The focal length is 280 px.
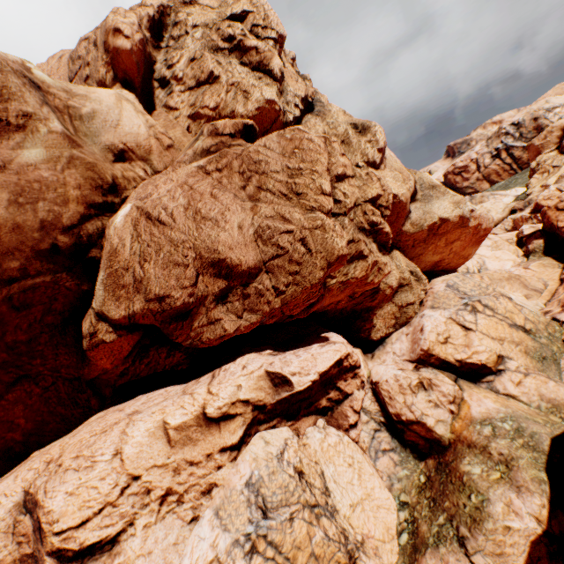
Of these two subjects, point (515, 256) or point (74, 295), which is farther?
point (515, 256)

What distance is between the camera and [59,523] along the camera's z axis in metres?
7.73

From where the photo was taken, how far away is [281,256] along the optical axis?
11.3 m

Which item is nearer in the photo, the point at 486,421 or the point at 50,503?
the point at 50,503

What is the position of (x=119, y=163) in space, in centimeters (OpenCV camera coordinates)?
(-725, -529, 1258)

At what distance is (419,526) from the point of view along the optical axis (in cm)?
1166

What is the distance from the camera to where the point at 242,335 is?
1591 cm

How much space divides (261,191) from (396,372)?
37.3 ft

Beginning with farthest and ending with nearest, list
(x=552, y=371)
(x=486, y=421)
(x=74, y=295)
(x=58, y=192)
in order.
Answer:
(x=552, y=371), (x=486, y=421), (x=74, y=295), (x=58, y=192)

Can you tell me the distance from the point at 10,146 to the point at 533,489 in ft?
68.1

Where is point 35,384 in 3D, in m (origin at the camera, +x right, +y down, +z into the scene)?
(-9.40, 3.92, 10.76)

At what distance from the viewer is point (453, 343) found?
14.4 m

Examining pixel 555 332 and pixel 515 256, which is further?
pixel 515 256

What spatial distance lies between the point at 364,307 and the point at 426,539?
422 inches

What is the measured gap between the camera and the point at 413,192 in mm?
16844

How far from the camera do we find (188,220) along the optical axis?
10688 millimetres

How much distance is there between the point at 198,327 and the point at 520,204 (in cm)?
3596

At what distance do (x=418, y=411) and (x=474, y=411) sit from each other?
2328 millimetres

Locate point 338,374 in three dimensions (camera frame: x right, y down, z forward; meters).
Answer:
(2.83, 4.64, 14.06)

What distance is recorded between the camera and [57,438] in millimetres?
11773

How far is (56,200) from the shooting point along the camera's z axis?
9680 mm

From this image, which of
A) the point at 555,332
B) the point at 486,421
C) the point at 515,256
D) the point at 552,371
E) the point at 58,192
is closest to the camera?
the point at 58,192

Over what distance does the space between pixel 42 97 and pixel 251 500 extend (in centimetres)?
1600
